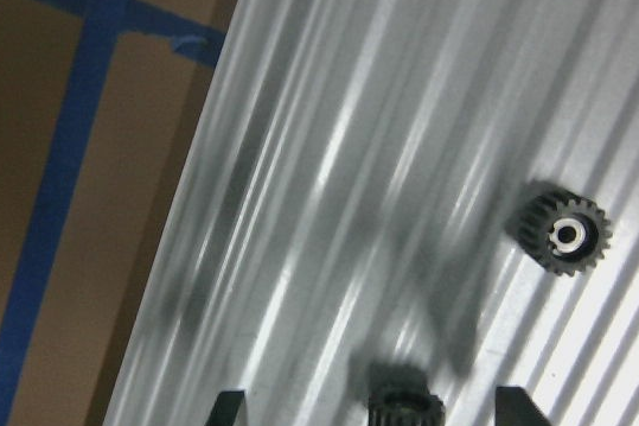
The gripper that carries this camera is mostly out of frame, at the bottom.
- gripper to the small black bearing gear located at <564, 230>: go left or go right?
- Should be right.
